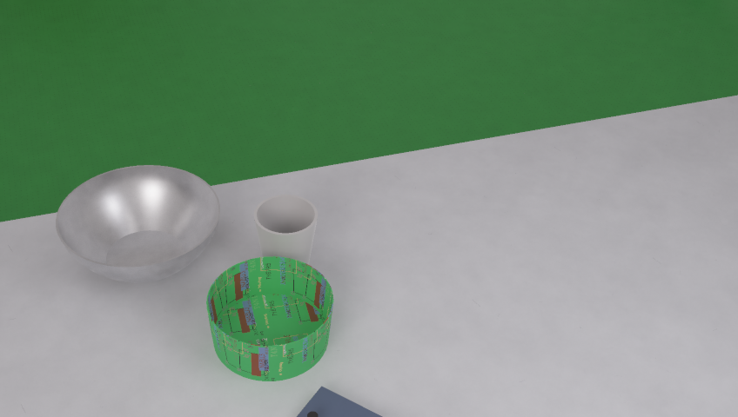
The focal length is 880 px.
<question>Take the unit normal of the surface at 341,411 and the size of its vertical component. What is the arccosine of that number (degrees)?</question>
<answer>0</answer>
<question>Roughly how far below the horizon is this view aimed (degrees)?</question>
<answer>39</answer>
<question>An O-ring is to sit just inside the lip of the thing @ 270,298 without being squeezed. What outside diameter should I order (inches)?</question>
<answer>5</answer>
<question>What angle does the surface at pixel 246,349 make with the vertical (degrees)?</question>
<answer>3</answer>
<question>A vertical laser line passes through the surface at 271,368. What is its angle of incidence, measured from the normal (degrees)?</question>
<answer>86</answer>
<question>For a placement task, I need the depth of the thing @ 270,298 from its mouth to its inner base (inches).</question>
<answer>2</answer>
